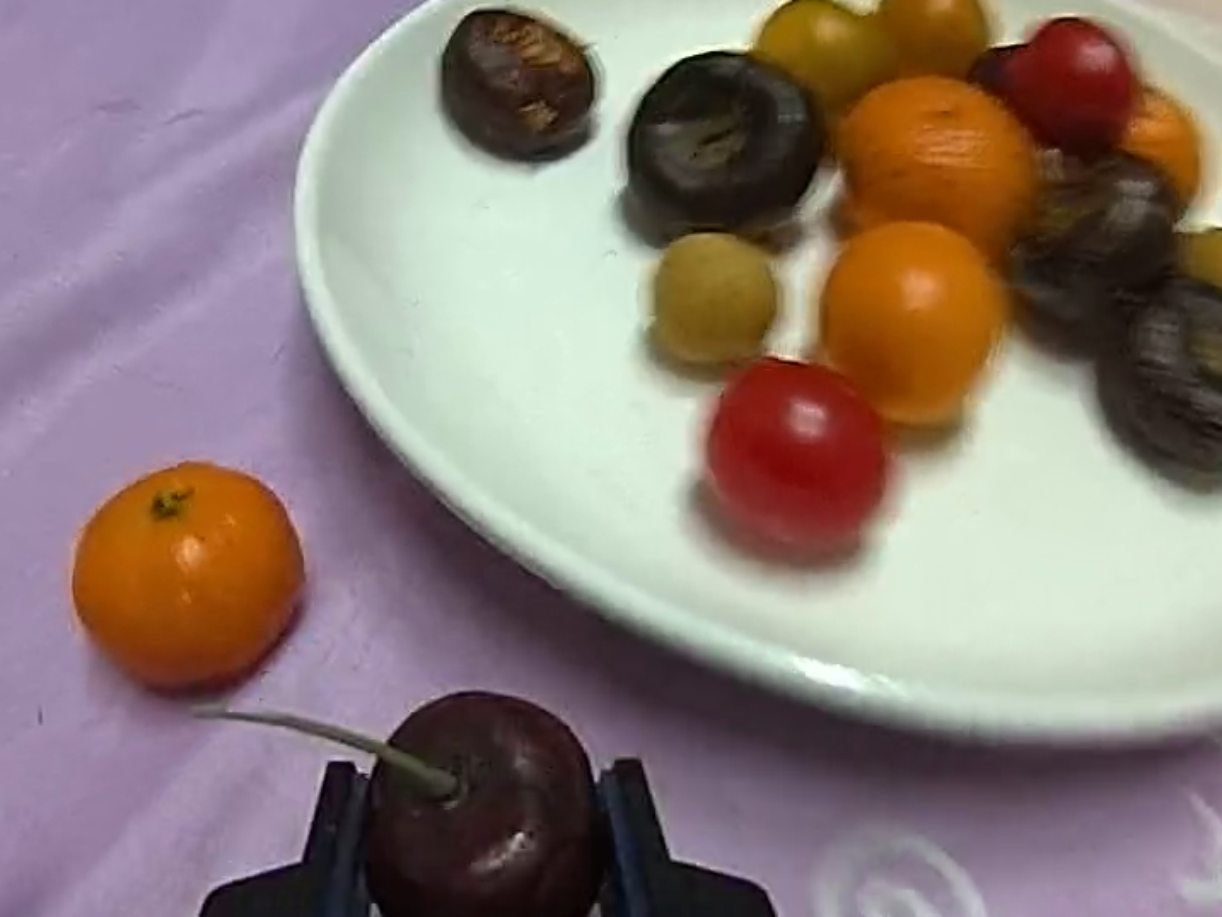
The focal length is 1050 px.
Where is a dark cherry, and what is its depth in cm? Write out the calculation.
Pixel: (490, 825)
Edges: (366, 828), (601, 828)
Span in pixels = 601 - 366 = 235 px
Actual span: about 2.5 cm
Depth = focal length * actual span / span in pixels = 1050 * 2.5 / 235 = 11.2 cm
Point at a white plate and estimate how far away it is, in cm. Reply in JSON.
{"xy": [507, 338], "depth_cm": 20.4}
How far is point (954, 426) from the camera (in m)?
0.19
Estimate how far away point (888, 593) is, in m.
0.17
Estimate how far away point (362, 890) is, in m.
0.11
